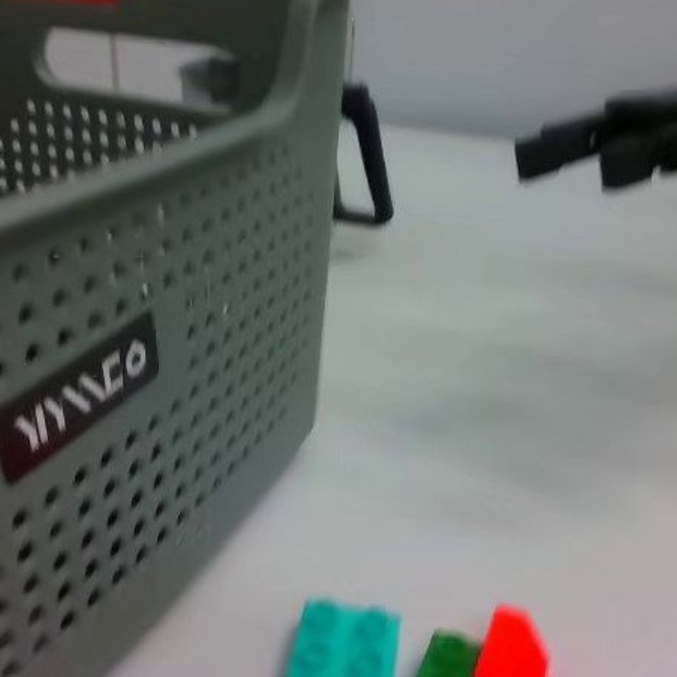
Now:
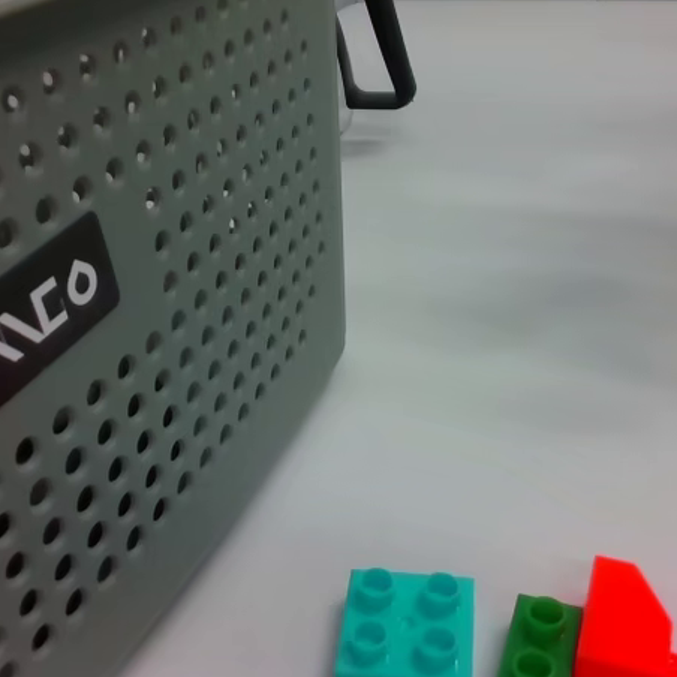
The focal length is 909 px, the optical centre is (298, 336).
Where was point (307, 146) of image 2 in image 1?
[303, 265]
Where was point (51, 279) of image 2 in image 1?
[116, 354]
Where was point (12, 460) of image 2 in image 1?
[71, 481]
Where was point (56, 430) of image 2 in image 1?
[102, 463]
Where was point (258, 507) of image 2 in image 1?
[232, 547]
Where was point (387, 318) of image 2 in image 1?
[352, 404]
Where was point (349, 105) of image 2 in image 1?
[339, 216]
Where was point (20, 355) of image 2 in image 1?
[88, 406]
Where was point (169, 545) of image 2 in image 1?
[164, 566]
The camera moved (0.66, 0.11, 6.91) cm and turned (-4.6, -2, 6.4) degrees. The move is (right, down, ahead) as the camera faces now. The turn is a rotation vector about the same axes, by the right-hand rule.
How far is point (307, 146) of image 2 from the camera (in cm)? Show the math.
Same point in image 1: (303, 265)
Lens distortion: small
Corrected for the turn = (303, 265) rotated by (4.6, 2, -6.4) degrees = (323, 189)
Parallax in y = 189 - 146 = 43 px
Pixels from centre = 189 - 336 = -147 px
Depth = (focal length · move down - pixels from centre · move ahead) / parallax = (909 · 0.11 - (-147) · 6.91) / 43 = (99.99 - (-1015.77)) / 43 = 1115.76 / 43 = 25.9 cm
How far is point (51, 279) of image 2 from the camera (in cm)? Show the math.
Same point in image 1: (116, 354)
Lens distortion: small
Corrected for the turn = (116, 354) rotated by (4.6, 2, -6.4) degrees = (148, 300)
Parallax in x = 148 - 51 = 97 px
Pixels from centre = 148 - 298 = -150 px
Depth = (focal length · move right - pixels from centre · move ahead) / parallax = (909 · 0.66 - (-150) · 6.91) / 97 = (599.94 - (-1036.5)) / 97 = 1636.44 / 97 = 16.9 cm
